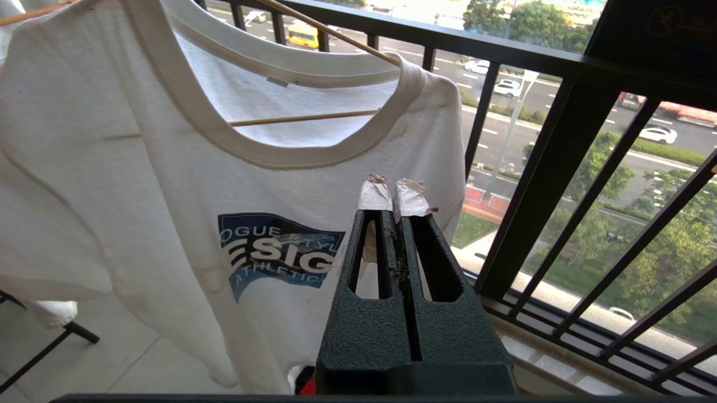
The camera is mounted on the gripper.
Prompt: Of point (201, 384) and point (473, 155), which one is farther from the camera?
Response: Point (201, 384)

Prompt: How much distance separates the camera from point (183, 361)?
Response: Around 98.1 cm

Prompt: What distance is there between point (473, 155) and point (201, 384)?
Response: Around 88.1 cm

